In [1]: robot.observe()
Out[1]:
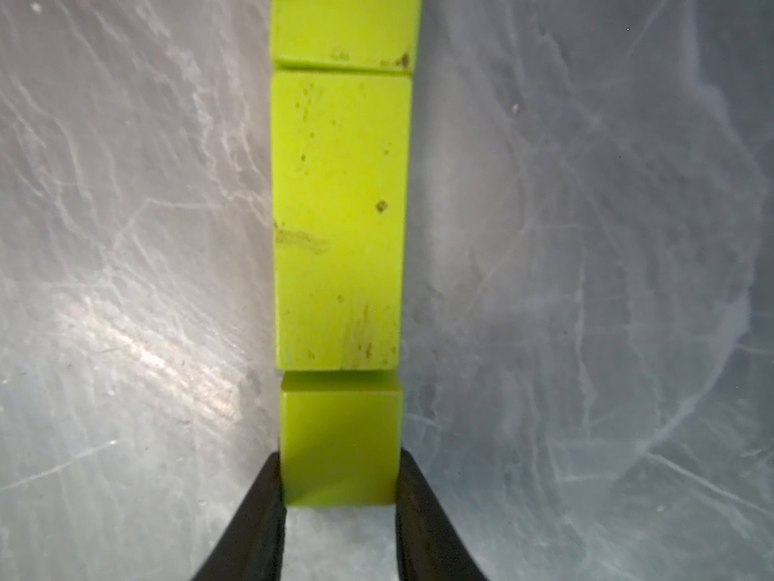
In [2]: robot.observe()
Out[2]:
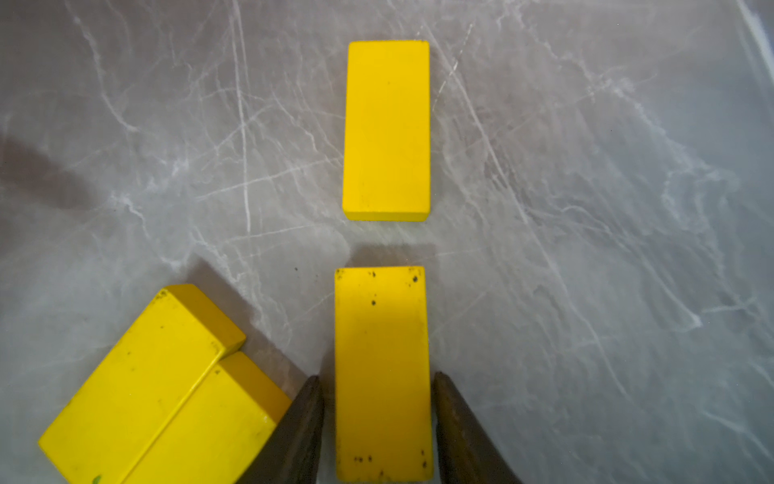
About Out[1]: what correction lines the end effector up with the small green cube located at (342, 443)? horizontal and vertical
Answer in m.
left by 0.000 m, up by 0.019 m
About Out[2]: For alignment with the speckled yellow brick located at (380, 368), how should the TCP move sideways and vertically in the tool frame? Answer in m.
right by 0.000 m, up by 0.011 m
